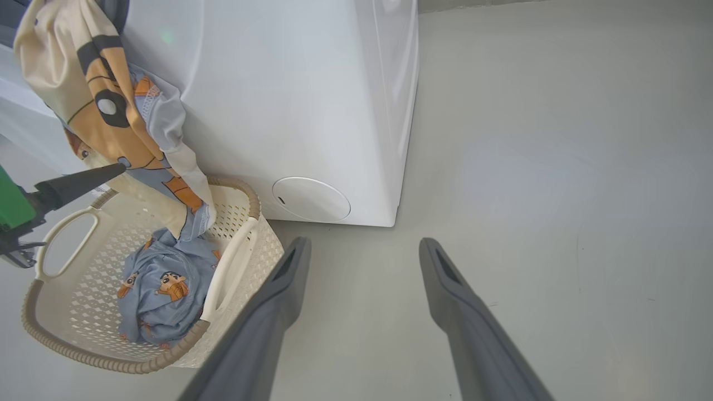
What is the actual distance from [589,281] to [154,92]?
0.503m

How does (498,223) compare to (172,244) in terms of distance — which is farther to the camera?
(172,244)

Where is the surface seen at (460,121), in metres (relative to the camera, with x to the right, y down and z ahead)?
(0.193, -0.142, 0.499)

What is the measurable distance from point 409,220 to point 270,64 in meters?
0.284

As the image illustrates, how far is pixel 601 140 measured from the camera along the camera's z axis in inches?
16.25

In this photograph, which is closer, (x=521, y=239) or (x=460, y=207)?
(x=521, y=239)

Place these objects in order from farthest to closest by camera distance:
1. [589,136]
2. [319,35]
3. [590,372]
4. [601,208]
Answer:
[589,136] > [601,208] > [590,372] > [319,35]

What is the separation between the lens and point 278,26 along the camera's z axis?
0.593ft

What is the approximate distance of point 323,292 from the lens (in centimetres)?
37.6

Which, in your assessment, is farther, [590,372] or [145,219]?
[145,219]

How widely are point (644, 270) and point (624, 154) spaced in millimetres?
185

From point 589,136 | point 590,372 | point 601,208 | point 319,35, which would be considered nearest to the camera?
point 319,35

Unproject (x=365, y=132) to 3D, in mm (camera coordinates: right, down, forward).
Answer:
(9, -60, 247)

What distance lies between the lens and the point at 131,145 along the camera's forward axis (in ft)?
0.888

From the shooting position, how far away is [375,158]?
0.274m

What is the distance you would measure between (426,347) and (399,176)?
21.7 centimetres

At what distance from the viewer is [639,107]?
1.408 feet

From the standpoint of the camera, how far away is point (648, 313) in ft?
0.918

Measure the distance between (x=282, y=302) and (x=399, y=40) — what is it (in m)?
0.323

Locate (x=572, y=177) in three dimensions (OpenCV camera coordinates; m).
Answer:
(0.317, -0.031, 0.389)

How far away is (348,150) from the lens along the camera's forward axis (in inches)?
10.65

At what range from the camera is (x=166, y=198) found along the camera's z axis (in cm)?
35.0

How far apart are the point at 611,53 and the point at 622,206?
1.221 ft
